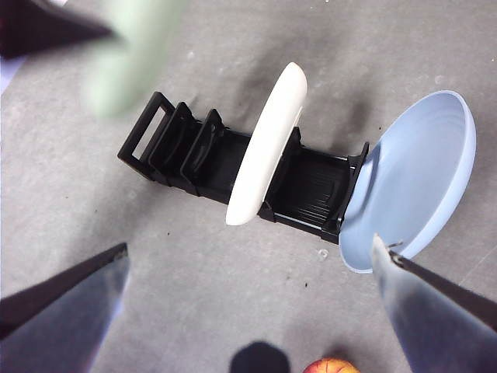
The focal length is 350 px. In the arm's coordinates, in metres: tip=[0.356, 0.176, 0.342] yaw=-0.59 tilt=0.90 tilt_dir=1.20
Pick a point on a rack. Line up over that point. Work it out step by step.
Rack: pixel (226, 166)
Going straight down, the gripper lands at: (322, 336)
Offset right in the image ≈ -0.125 m
Offset up in the image ≈ 0.237 m
Image right, in the arm's axes = (cos(yaw), sin(yaw)) = (cos(-0.59), sin(-0.59)) = (0.831, -0.556)
Image up, in the arm's axes = (-sin(yaw), cos(yaw)) = (0.556, 0.831)
Move = offset right × image right + offset up × image up = -0.125 × (0.831, -0.556) + 0.237 × (0.556, 0.831) = (0.028, 0.266) m
New position = tip + move = (0.356, 0.176) + (0.028, 0.266) = (0.384, 0.442) m
Distance to move = √(0.028² + 0.266²) = 0.267 m
Lined up already (within 0.02 m)? 0.267 ≥ 0.02, so no
